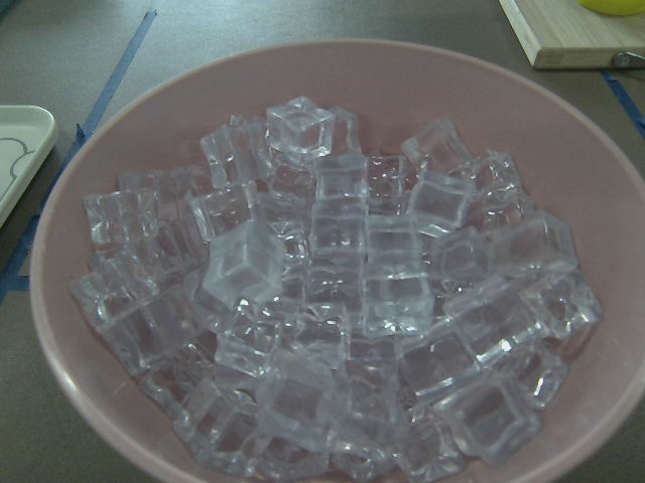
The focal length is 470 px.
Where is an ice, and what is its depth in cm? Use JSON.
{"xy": [439, 198], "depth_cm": 19.7}
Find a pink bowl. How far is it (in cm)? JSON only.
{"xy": [401, 86], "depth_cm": 22.9}
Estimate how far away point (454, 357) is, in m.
0.162
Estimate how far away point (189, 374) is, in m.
0.165
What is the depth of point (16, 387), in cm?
22.0
